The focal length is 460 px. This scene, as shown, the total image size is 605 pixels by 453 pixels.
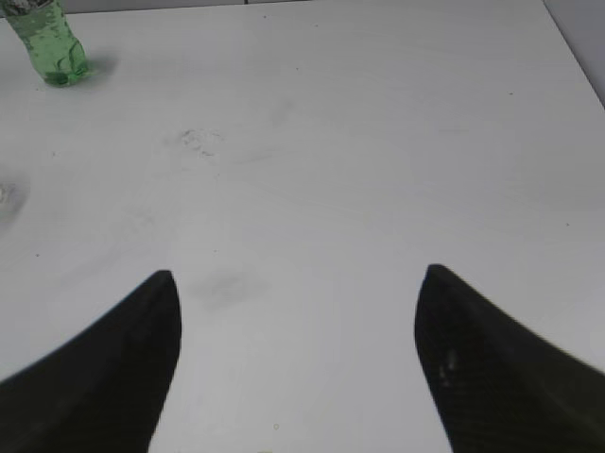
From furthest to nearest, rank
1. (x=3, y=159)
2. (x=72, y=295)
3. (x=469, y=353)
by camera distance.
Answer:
(x=3, y=159) → (x=72, y=295) → (x=469, y=353)

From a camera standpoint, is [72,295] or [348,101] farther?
[348,101]

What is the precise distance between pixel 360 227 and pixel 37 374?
0.34m

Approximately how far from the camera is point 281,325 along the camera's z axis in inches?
13.97

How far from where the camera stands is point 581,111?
1.553ft

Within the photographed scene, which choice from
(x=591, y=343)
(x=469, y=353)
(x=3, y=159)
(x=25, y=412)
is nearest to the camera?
(x=25, y=412)

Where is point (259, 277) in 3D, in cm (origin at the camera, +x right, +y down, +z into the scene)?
(-3.7, 5.7, 38.1)

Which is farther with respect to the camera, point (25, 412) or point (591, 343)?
point (591, 343)

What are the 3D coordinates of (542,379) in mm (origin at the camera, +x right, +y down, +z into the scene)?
(37, 26, 72)

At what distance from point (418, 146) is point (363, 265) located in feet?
0.49

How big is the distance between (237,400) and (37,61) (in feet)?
1.50

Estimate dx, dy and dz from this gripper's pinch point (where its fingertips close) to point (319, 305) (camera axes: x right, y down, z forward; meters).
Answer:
(0.012, 0.050, 0.241)

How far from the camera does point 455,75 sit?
0.52 metres

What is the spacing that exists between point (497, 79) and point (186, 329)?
1.357 ft

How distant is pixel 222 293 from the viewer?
374 mm

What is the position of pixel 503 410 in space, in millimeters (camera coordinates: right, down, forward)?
(34, 34, 80)

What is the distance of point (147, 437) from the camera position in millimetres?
98

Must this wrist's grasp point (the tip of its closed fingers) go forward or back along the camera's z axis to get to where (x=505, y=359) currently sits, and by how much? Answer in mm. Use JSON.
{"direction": "back", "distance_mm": 41}

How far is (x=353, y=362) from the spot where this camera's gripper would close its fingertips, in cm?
23.2

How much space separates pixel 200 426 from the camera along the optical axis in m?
0.32

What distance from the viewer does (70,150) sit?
1.613ft

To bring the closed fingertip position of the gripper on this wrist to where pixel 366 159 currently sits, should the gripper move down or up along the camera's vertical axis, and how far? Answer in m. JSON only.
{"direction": "up", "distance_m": 0.074}

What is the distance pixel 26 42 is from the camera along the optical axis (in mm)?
522

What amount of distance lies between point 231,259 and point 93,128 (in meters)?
0.24

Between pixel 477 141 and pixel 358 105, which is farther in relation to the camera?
pixel 358 105

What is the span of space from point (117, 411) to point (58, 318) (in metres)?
0.34

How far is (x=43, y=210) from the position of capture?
0.44 meters
